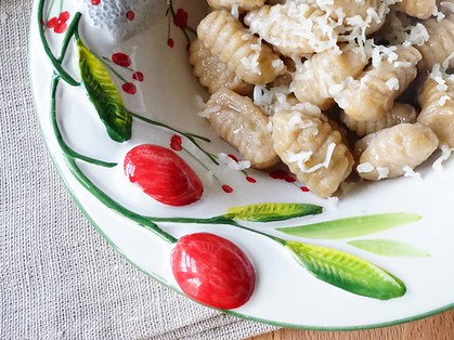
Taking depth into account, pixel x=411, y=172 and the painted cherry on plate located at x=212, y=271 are nine centimetres apart.
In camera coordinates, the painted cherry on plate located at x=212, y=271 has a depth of thirty-nine centimetres.
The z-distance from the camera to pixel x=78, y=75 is forty-two centimetres.
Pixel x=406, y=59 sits forty-five centimetres from the camera.
